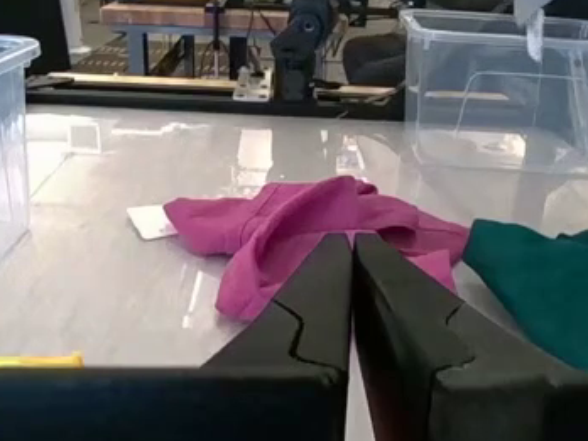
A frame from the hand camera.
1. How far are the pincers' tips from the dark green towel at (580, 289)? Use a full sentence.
The gap from the gripper tips to the dark green towel at (580, 289) is around 32.0 cm.
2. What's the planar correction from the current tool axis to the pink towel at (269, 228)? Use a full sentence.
In the gripper's frame, pointing the fingers straight at the pink towel at (269, 228) calls for a shift of 3.4 cm to the left and 10.4 cm down.
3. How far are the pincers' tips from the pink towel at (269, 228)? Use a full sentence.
The gap from the gripper tips to the pink towel at (269, 228) is around 24.8 cm.
